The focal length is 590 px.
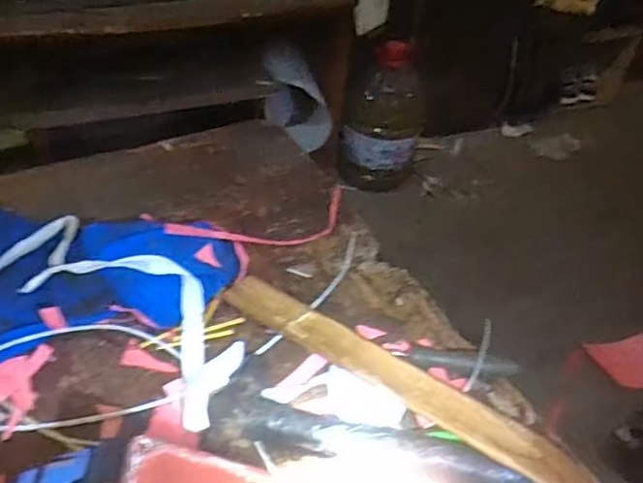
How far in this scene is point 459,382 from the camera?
577 mm

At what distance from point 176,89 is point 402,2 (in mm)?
716

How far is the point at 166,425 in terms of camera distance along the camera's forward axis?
51.7cm

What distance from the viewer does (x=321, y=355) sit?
22.01 inches

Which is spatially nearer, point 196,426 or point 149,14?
point 196,426

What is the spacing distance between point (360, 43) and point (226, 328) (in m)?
1.152

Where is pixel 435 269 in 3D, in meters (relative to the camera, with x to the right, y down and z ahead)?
(0.374, 0.091, 1.939)

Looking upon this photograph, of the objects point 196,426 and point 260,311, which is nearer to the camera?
point 196,426

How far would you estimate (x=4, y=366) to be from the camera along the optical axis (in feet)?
1.766

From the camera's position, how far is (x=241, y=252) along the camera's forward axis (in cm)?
65.6

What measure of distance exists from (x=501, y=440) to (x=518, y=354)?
4.639ft

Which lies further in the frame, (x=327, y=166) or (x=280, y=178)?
(x=327, y=166)

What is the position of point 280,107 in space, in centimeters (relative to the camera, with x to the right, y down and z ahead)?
(-10.9, -35.6, 156.8)

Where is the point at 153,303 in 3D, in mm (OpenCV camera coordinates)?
(-165, 61, 581)

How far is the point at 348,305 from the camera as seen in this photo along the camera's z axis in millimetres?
641

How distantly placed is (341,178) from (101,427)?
1335 millimetres

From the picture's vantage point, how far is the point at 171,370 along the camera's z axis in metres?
0.554

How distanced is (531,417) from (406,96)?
4.152ft

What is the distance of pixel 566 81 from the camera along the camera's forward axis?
263.2 centimetres

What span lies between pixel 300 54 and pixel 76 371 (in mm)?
1161

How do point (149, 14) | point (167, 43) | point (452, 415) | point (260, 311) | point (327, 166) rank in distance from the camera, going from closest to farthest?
point (452, 415) → point (260, 311) → point (149, 14) → point (167, 43) → point (327, 166)

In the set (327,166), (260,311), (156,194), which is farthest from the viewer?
(327,166)

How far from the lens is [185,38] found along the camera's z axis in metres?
1.442
